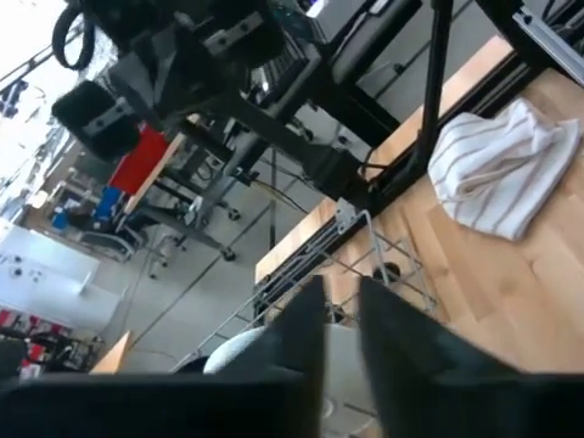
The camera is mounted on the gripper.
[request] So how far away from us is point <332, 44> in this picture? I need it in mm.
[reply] 1177 mm
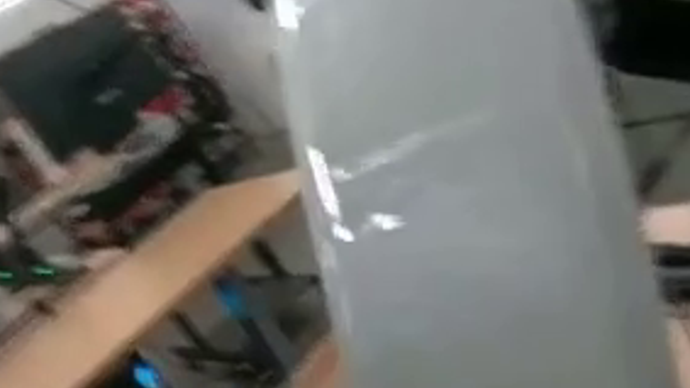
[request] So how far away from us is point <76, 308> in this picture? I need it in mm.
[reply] 2370 mm
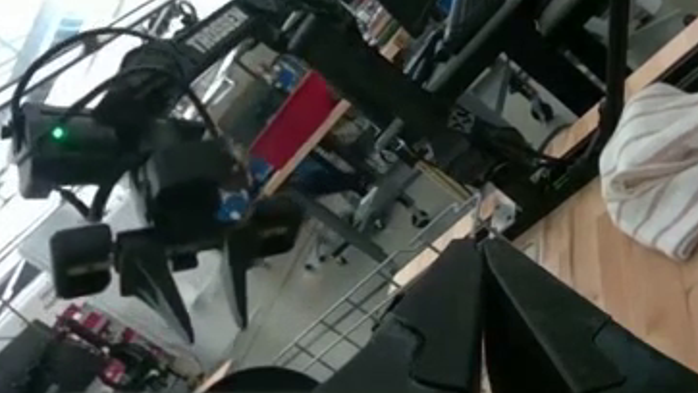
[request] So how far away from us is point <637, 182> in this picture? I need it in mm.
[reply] 590 mm
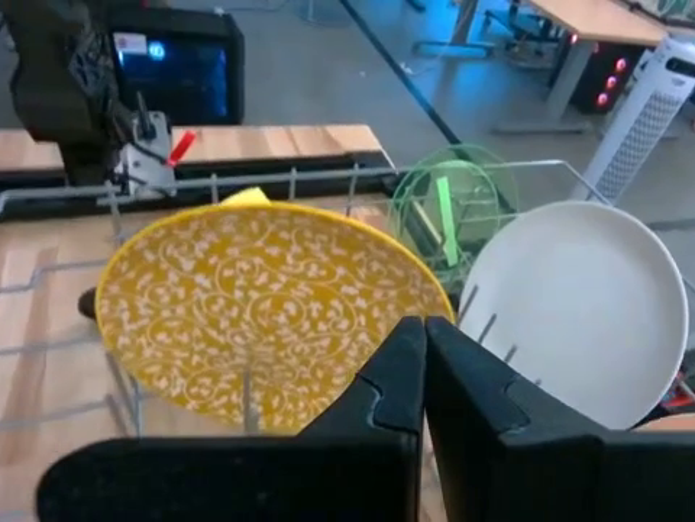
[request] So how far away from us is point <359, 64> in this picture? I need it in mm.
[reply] 3075 mm
